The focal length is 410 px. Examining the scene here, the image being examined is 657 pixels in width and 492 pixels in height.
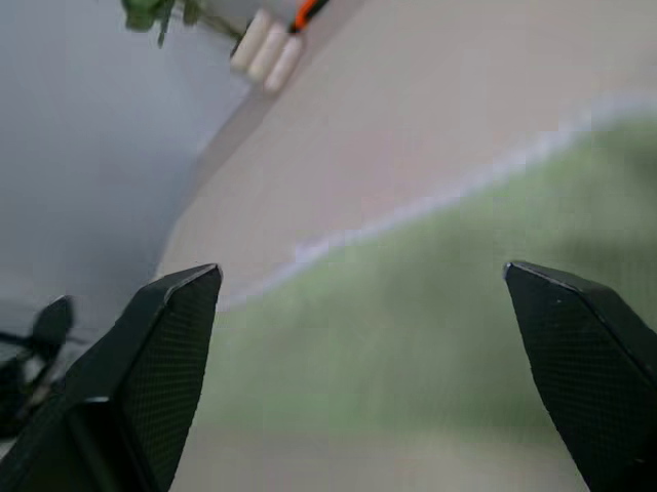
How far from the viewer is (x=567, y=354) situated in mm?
75

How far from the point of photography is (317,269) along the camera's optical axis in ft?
0.884

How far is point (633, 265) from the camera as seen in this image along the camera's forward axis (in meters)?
0.116

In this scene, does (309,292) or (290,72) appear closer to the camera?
(309,292)

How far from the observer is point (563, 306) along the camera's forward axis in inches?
3.01

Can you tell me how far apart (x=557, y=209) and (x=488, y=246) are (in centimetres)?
2.9

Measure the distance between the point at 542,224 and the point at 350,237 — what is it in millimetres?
124

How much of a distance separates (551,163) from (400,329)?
0.306 ft

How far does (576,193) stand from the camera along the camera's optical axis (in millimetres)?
143

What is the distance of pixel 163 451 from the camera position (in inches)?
2.58

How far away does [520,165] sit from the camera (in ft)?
0.555

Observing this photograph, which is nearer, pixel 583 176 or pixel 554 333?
pixel 554 333

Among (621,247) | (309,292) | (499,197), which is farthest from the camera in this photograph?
(309,292)

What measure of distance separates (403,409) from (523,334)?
9.0 cm

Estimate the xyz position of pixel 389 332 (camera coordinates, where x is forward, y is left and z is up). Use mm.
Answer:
(192, -31, -41)

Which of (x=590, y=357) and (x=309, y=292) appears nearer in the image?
(x=590, y=357)

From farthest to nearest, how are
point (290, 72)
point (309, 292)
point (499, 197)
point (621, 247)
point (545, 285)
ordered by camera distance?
point (290, 72)
point (309, 292)
point (499, 197)
point (621, 247)
point (545, 285)

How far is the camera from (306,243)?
30.3 cm

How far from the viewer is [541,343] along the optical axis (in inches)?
3.34

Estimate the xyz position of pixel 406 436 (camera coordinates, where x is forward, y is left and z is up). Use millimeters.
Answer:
(163, -33, -77)

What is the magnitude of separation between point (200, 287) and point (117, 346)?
0.029m

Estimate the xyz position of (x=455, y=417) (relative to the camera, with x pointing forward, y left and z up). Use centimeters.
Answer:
(14.6, -4.8, -6.2)

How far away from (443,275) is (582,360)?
0.354 ft
